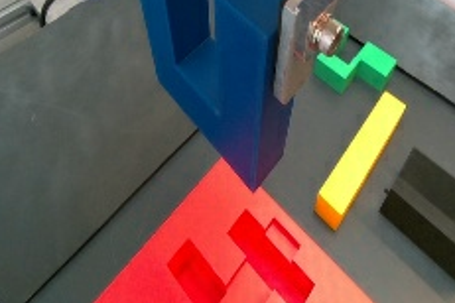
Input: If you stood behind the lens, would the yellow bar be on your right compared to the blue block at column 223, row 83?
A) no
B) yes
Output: B
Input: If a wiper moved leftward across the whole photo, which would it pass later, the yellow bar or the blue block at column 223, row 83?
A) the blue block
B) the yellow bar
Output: A
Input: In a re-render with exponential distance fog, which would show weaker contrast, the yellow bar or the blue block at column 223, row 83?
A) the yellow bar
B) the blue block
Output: A
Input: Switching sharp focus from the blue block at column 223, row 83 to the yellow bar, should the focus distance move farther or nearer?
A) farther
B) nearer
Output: A
